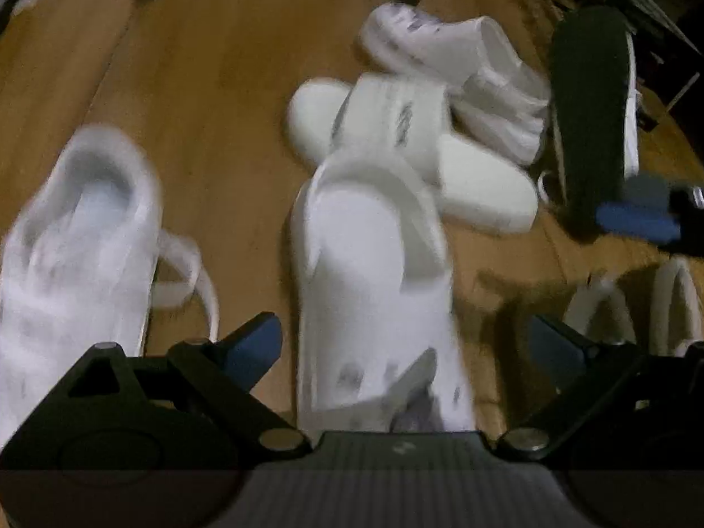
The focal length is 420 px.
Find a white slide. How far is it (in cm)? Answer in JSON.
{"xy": [399, 115], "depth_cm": 36.4}
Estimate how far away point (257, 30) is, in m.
0.473
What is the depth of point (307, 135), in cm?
37.1
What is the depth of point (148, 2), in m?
0.437
